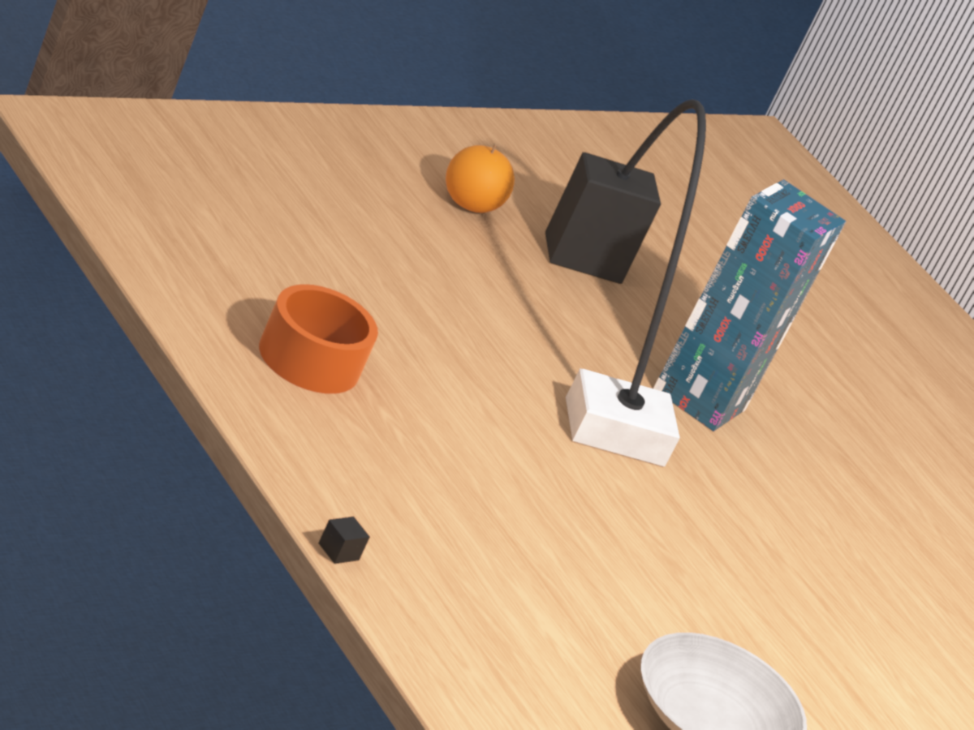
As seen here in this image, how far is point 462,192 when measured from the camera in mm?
2745

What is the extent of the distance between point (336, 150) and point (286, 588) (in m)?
0.99

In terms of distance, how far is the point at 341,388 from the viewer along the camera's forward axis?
95.50 inches

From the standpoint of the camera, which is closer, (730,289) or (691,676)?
(691,676)

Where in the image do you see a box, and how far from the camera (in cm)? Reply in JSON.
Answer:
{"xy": [749, 303], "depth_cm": 255.3}

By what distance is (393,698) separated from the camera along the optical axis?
7.025ft

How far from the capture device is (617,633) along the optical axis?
7.540 ft

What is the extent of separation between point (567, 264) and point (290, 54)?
2.16 meters

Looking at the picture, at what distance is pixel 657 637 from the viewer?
2.31 metres

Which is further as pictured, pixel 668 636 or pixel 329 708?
pixel 329 708

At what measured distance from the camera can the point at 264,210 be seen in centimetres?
262.8

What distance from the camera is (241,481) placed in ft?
7.53

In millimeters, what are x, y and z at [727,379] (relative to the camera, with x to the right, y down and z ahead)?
(220, 13, 2587)

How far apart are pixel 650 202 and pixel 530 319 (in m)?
0.18

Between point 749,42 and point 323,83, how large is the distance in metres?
1.16

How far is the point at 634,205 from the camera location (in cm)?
272.0

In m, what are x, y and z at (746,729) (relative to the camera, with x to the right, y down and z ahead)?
(0.206, 0.290, 2.252)
